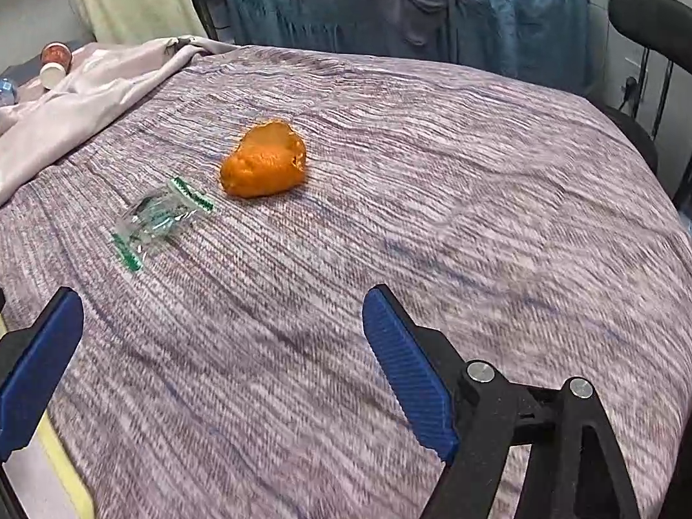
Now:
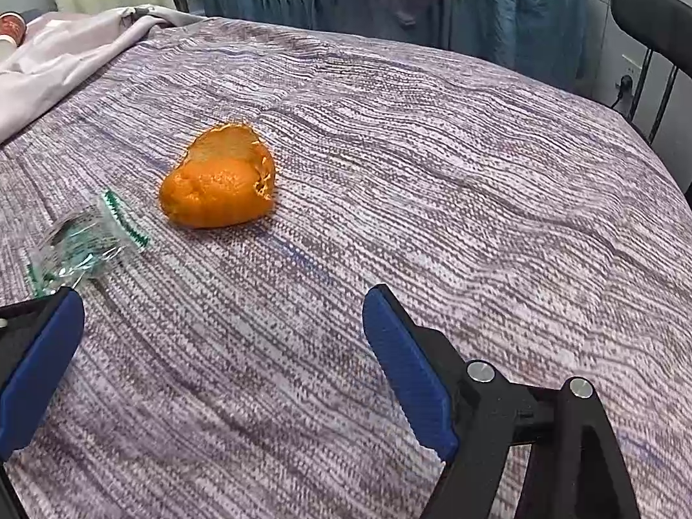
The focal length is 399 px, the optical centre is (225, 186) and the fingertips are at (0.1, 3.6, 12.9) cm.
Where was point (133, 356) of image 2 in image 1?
[203, 288]
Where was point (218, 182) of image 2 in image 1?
[265, 159]
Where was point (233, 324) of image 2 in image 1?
[279, 259]
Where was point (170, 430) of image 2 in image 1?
[232, 342]
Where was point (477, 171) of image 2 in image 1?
[455, 145]
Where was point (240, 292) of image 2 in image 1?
[283, 236]
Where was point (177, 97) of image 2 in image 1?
[224, 110]
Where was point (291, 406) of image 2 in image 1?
[324, 318]
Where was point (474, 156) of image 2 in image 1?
[454, 135]
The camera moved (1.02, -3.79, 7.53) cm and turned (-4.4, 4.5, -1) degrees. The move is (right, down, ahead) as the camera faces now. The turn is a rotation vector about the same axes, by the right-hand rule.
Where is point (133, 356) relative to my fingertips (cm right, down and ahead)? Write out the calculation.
In image 1: (203, 288)
Lens distortion: too large to triangulate
Depth ≈ 18.2 cm
Right of the camera ≈ -4.6 cm
Down from the camera ≈ 8.5 cm
From the fingertips = (right, down, depth) - fingertips = (-4.6, 8.5, 18.2) - (0.1, 3.6, 12.9) = (-4.7, 4.9, 5.3) cm
Between the fingers? no
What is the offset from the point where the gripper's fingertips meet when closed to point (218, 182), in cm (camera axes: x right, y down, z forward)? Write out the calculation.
In image 1: (265, 159)
Lens distortion: small
With the camera's turn undone = (265, 159) rotated by (4.4, -4.5, 1) degrees = (234, 129)
Shift in y = 129 - 182 = -53 px
Pixels from centre = 129 - 186 = -57 px
Depth = (focal length * move down - pixels from centre * move ahead) / shift = (399 * (-3.79) - (-57) * 7.53) / (-53) = (-1512.21 - (-429.21)) / (-53) = -1083 / (-53) = 20.4 cm
Right of the camera = (x - centre x) * depth / focal length = (218 - 225) * 20.4 / 399 = -0.4 cm
Down from the camera = (y - centre y) * depth / focal length = (182 - 186) * 20.4 / 399 = -0.2 cm
From the fingertips = (right, down, depth) - fingertips = (-0.4, -0.2, 20.4) - (0.1, 3.6, 12.9) = (-0.5, -3.8, 7.5) cm
Between the fingers? no
